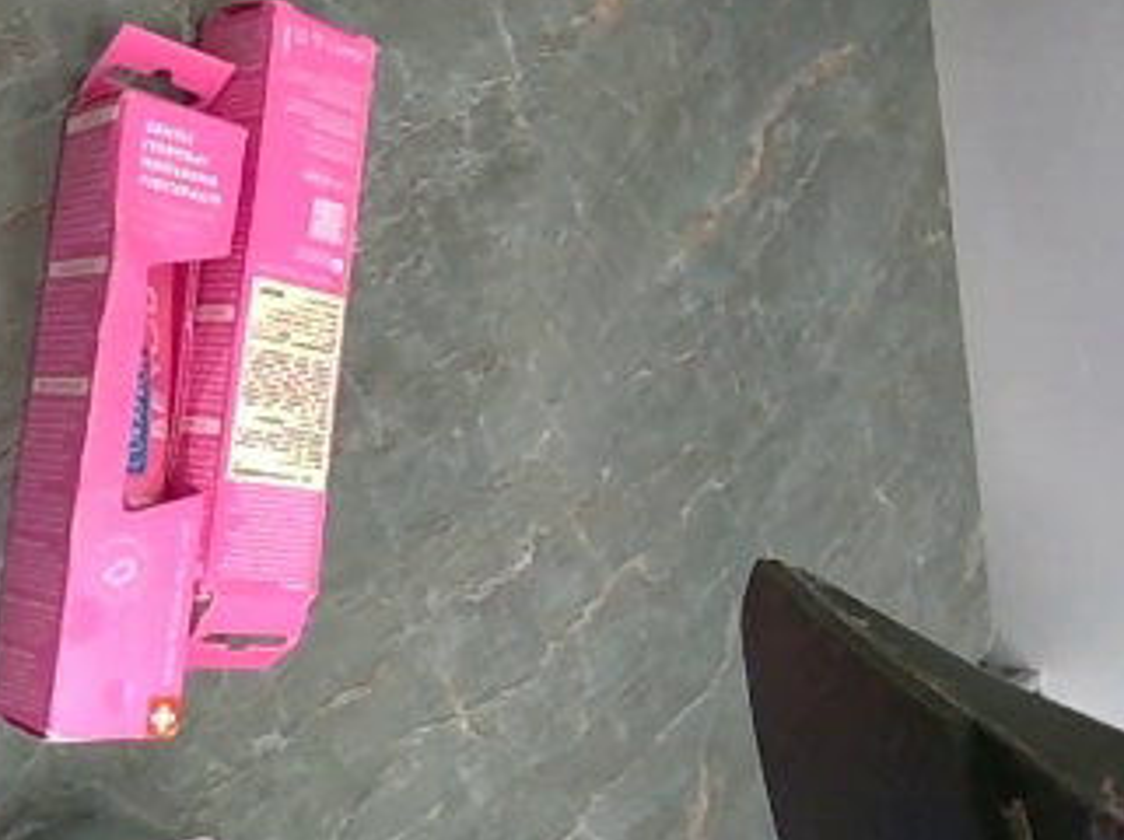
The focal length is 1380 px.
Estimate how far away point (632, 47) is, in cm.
52.2
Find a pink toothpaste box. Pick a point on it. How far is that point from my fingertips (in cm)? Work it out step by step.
Where the fingertips would meet: pixel (347, 604), depth ~ 14.9 cm
Pink toothpaste box: pixel (106, 523), depth ~ 33.3 cm
Forward = object depth - fingertip depth = 33.3 - 14.9 = 18.4 cm
Right of the fingertips ~ -6.0 cm
Down from the fingertips ~ 0.3 cm
Total distance = sqrt(forward**2 + right**2 + down**2) = sqrt(18.4**2 + (-6.0)**2 + 0.3**2) = 19.4 cm
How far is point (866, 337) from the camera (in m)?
0.650
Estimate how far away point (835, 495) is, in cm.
63.3
